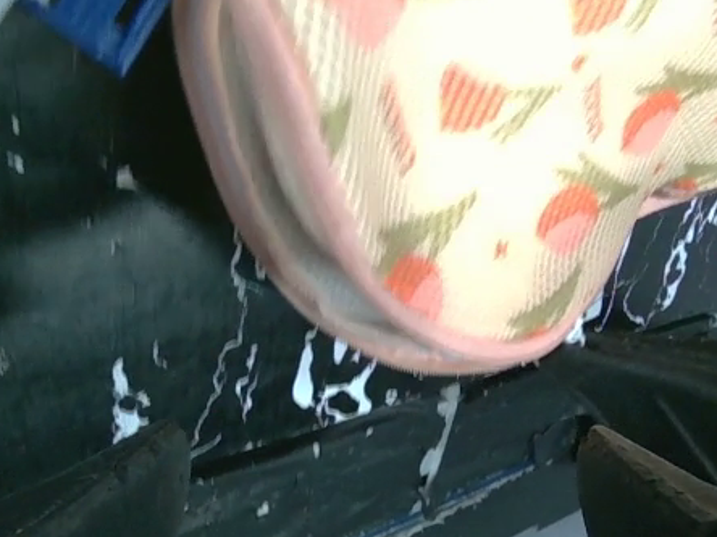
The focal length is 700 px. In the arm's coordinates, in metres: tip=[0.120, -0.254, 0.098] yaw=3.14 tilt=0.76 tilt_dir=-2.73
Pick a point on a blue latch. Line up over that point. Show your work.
Blue latch: at (110, 0)
Where the gripper would land: (191, 290)
Gap right in the picture ≈ -0.018 m
Gap up in the picture ≈ 0.080 m
Picture right, in the arm's axes = (cos(yaw), sin(yaw)) = (cos(3.14), sin(3.14)) = (-1.000, 0.002)
Picture up, in the arm's axes = (-sin(yaw), cos(yaw)) = (-0.002, -1.000)
Move = gap right × picture right + gap up × picture up = -0.018 × (-1.000, 0.002) + 0.080 × (-0.002, -1.000) = (0.018, -0.080) m
Target = tip + move = (0.120, -0.254) + (0.018, -0.080) = (0.138, -0.334) m
Length of the move = √(0.018² + (-0.080)²) = 0.082 m
Already lined up (within 0.02 m)? 0.082 ≥ 0.02, so no
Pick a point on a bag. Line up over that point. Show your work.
Bag: at (457, 110)
Where the gripper would land: (191, 290)
Gap right in the picture ≈ 0.048 m
Gap up in the picture ≈ 0.054 m
Picture right, in the arm's axes = (cos(yaw), sin(yaw)) = (cos(3.14), sin(3.14)) = (-1.000, 0.002)
Picture up, in the arm's axes = (-sin(yaw), cos(yaw)) = (-0.002, -1.000)
Move = gap right × picture right + gap up × picture up = 0.048 × (-1.000, 0.002) + 0.054 × (-0.002, -1.000) = (-0.048, -0.054) m
Target = tip + move = (0.120, -0.254) + (-0.048, -0.054) = (0.072, -0.308) m
Length of the move = √((-0.048)² + (-0.054)²) = 0.072 m
Already lined up (within 0.02 m)? 0.072 ≥ 0.02, so no
